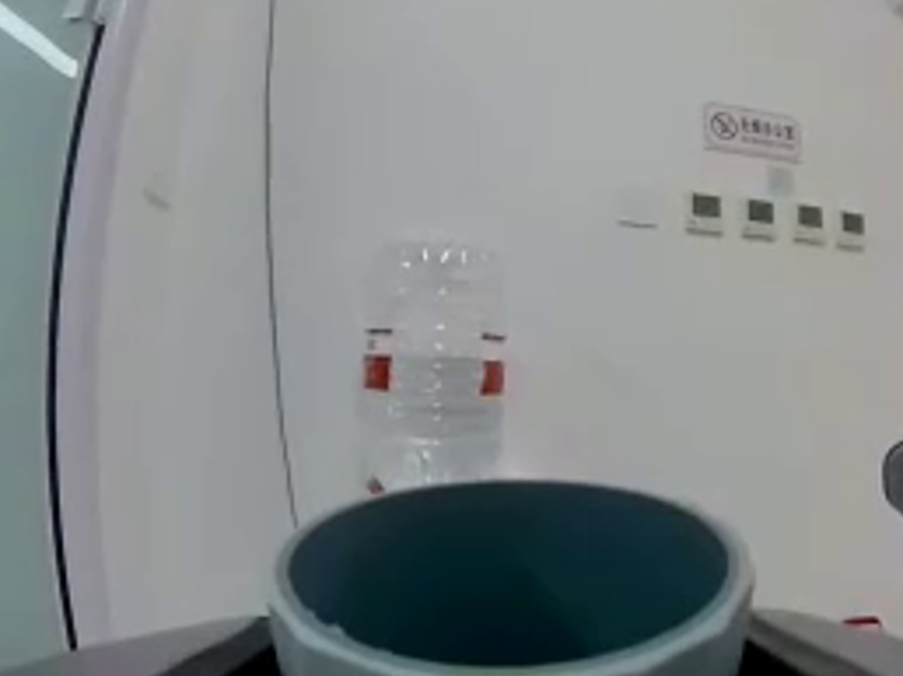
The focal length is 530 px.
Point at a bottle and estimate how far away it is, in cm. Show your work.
Position in the image: (428, 401)
Edge pixels: (362, 367), (502, 367)
Apparent size = 502 - 362 = 140 px
Real size ~ 23.3 cm
Depth = focal length * real size / apparent size = 530 * 23.3 / 140 = 88.2 cm
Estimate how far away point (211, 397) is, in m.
1.016
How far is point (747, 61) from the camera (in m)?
1.169
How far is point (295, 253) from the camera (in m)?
1.043
